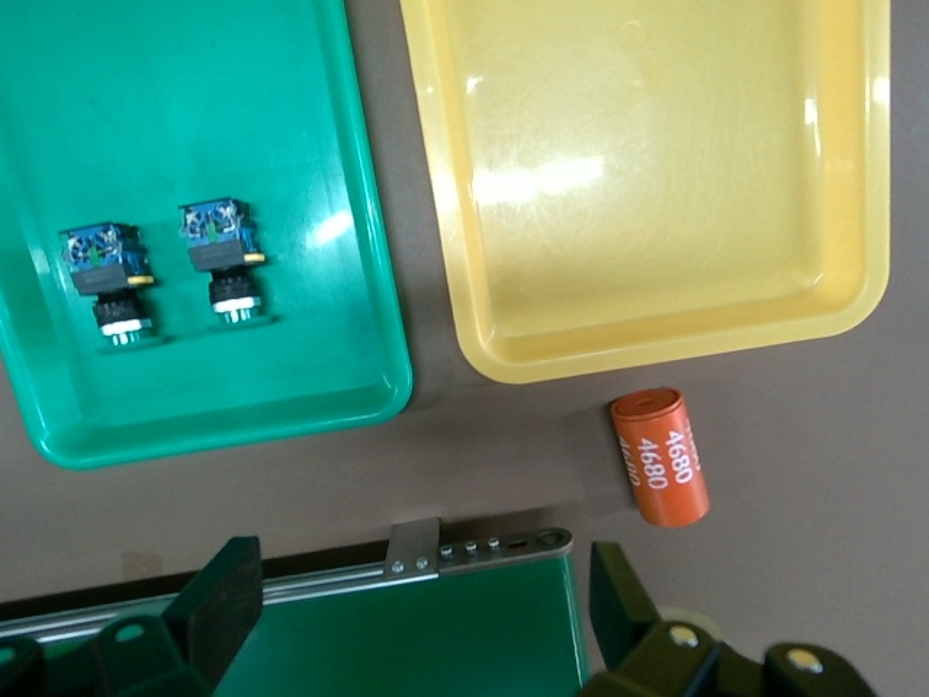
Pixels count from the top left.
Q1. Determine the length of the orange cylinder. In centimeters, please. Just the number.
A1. 8.8

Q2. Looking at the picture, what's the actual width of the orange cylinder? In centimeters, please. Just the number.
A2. 4.5

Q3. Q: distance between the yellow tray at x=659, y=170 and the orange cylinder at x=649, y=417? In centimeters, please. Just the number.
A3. 15.4

